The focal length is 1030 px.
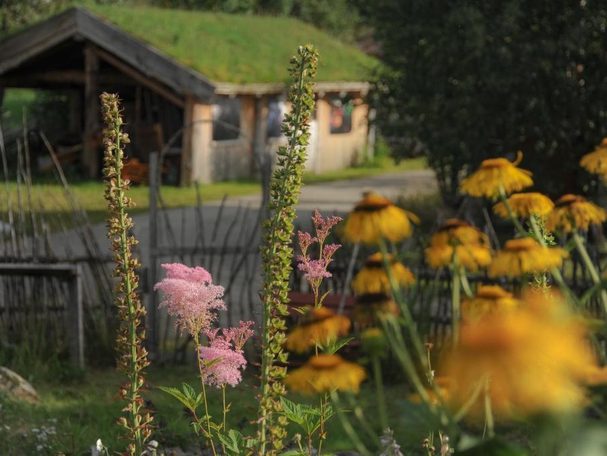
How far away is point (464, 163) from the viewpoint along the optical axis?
13.4 metres

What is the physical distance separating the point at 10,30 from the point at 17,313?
16.7 metres

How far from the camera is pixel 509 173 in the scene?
209cm

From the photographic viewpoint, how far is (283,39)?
24.8 m

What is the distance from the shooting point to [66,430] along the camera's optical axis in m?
5.29

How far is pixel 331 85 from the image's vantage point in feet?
77.4

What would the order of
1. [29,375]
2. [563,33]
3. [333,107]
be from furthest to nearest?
1. [333,107]
2. [563,33]
3. [29,375]

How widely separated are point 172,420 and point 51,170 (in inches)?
619

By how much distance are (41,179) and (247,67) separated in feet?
15.7

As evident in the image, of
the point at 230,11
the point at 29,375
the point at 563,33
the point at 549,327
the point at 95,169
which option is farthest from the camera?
the point at 230,11

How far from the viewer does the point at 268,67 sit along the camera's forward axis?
21.7 metres

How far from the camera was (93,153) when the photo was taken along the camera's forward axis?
20.1 m

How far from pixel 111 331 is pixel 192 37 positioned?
14.5 metres

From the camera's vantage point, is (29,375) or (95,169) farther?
(95,169)

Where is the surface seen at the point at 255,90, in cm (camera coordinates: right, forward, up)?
(-96, 2057, 274)

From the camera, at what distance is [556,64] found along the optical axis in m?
12.7

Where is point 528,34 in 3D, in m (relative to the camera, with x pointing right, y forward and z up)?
(2.69, 12.37, 2.31)

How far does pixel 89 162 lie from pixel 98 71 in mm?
1847

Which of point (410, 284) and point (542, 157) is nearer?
point (410, 284)

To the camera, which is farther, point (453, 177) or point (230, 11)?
point (230, 11)

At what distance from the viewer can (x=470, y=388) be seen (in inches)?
68.3

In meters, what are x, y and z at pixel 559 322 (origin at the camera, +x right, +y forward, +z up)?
(0.29, 1.15, -0.11)

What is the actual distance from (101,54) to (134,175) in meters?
2.50
